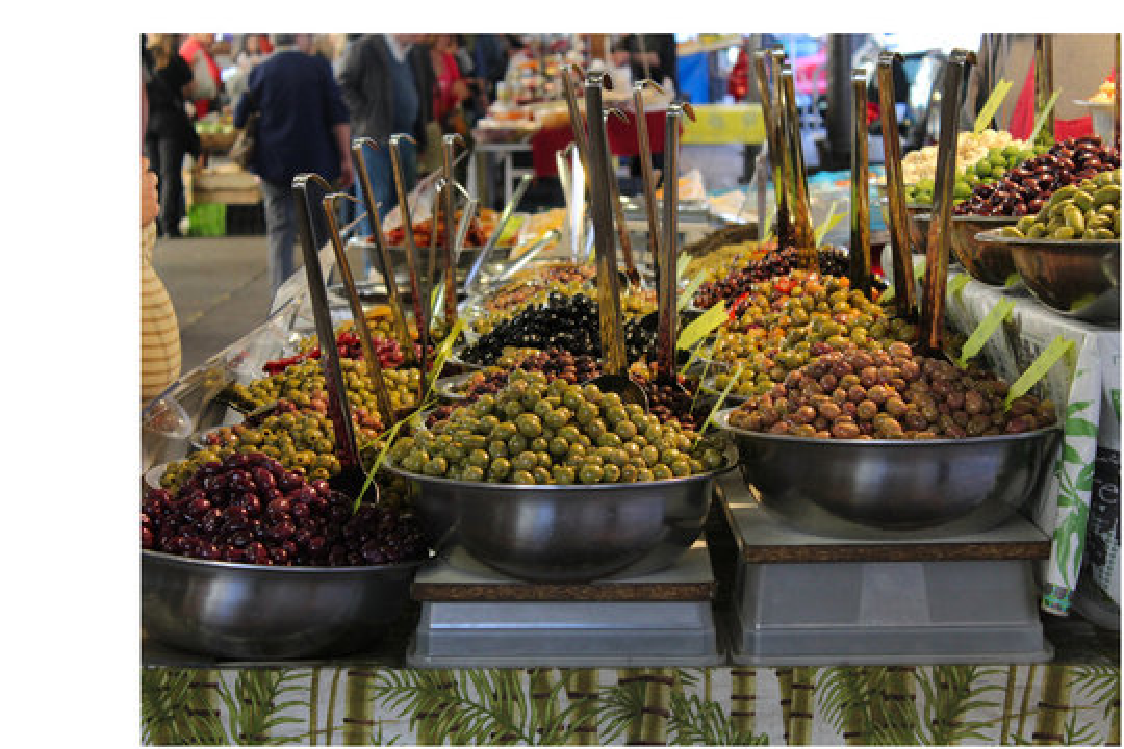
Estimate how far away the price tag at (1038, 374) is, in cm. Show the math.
Opposite edges: (1071, 340), (1005, 406)
Physical size parallel to the image plane ≈ 11.4 cm
Size in the image = √((1071 - 1005)² + (406 - 340)²) = 93 px
Focal length ≈ 1280 px
Distance = focal length × physical size / size in the image = 1280 × 11.4 / 93 = 156.9 cm
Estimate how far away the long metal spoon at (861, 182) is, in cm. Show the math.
Opposite edges: (856, 71), (861, 290)
Physical size parallel to the image plane ≈ 37.5 cm
Size in the image = √((861 - 856)² + (290 - 71)²) = 219 px
Distance = focal length × physical size / size in the image = 1280 × 37.5 / 219 = 219.2 cm
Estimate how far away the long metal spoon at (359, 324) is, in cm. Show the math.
Opposite edges: (334, 193), (384, 423)
Physical size parallel to the image plane ≈ 34.6 cm
Size in the image = √((384 - 334)² + (423 - 193)²) = 235 px
Distance = focal length × physical size / size in the image = 1280 × 34.6 / 235 = 188.5 cm
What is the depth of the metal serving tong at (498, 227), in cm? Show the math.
Opposite edges: (528, 173), (464, 293)
Physical size parallel to the image plane ≈ 37.9 cm
Size in the image = √((528 - 464)² + (293 - 173)²) = 136 px
Distance = focal length × physical size / size in the image = 1280 × 37.9 / 136 = 356.7 cm
